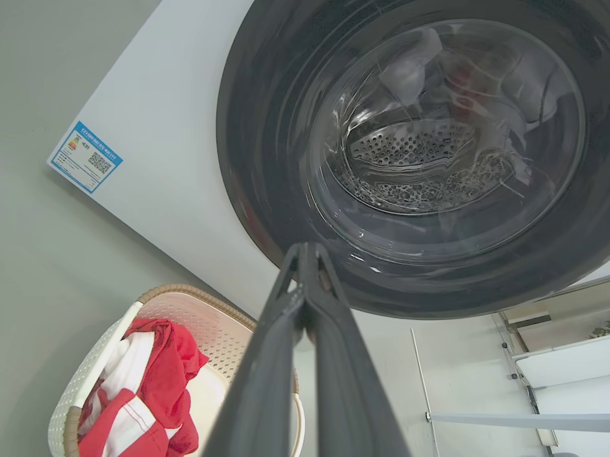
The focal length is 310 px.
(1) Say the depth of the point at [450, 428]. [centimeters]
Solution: 137.3 cm
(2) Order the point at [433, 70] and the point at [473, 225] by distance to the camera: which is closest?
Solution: the point at [433, 70]
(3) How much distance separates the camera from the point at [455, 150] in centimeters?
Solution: 40.0 cm
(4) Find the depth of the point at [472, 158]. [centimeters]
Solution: 40.2 cm
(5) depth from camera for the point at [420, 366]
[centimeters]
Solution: 133.8 cm
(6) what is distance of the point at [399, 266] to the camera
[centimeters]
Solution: 45.5 cm
